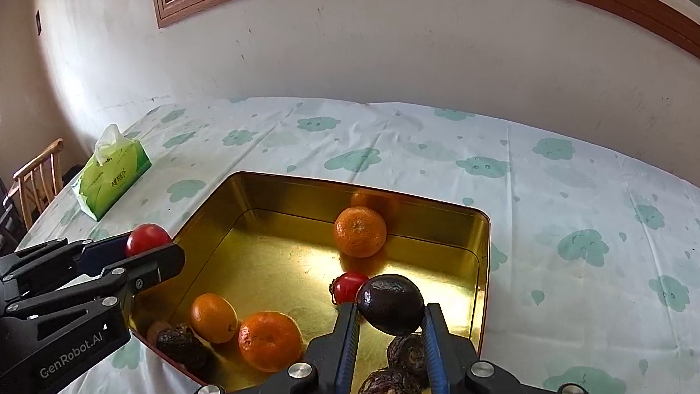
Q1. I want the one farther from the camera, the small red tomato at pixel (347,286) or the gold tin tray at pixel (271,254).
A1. From the camera's viewpoint, the farther of the small red tomato at pixel (347,286) and the gold tin tray at pixel (271,254) is the gold tin tray.

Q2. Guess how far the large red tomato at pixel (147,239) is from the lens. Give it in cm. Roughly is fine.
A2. The distance between the lens and the large red tomato at pixel (147,239) is 13 centimeters.

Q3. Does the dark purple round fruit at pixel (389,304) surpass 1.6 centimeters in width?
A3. yep

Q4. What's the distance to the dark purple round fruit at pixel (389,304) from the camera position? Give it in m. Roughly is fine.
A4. The camera is separated from the dark purple round fruit at pixel (389,304) by 0.11 meters.

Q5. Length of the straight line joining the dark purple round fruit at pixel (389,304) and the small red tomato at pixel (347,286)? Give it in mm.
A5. The real-world distance between the dark purple round fruit at pixel (389,304) and the small red tomato at pixel (347,286) is approximately 99 millimeters.

